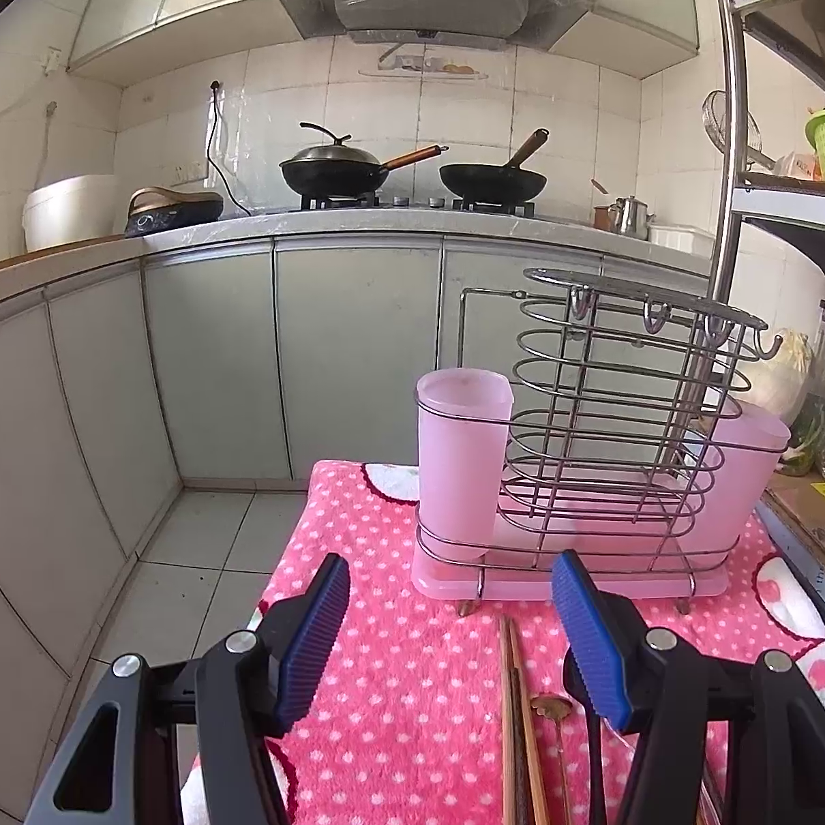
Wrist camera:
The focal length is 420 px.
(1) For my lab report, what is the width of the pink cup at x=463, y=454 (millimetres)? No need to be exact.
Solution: Best guess: 53 millimeters.
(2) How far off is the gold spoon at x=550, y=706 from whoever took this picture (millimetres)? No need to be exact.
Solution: About 233 millimeters from the camera.
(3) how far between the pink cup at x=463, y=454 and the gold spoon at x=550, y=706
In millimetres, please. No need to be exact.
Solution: Around 175 millimeters.
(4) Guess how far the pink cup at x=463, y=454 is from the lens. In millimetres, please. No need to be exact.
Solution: 251 millimeters, roughly.
